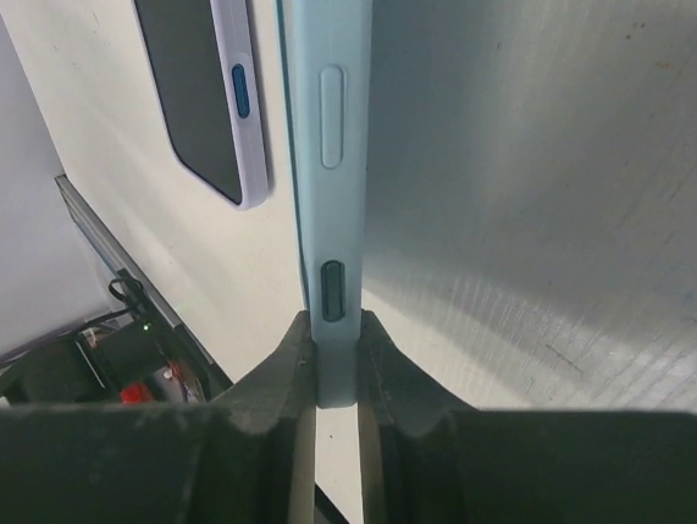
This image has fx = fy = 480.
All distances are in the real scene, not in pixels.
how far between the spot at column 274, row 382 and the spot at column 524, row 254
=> That's roughly 2.8 in.
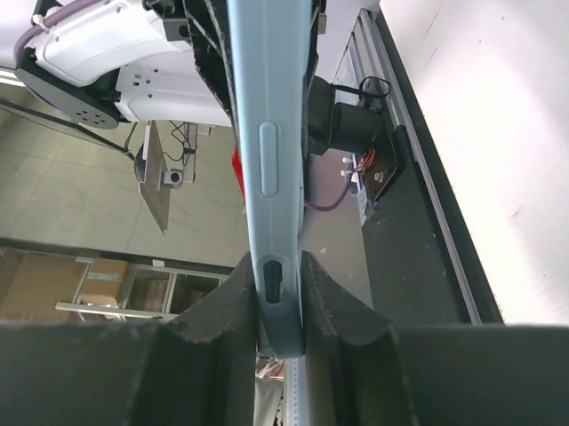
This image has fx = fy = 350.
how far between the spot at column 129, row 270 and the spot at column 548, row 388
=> That's roughly 113.7 in.
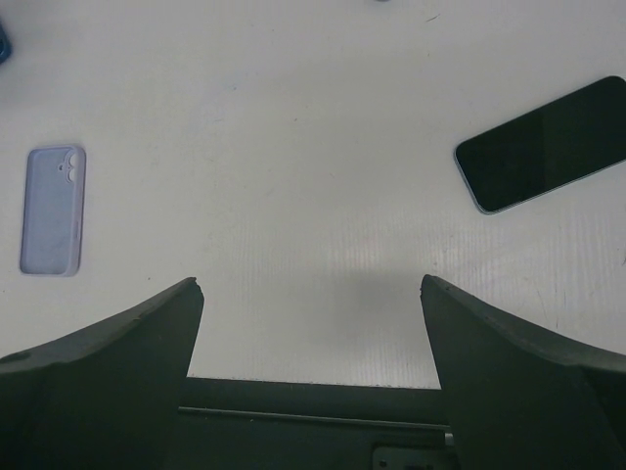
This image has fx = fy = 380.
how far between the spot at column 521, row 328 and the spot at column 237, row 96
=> That's roughly 15.2 in.
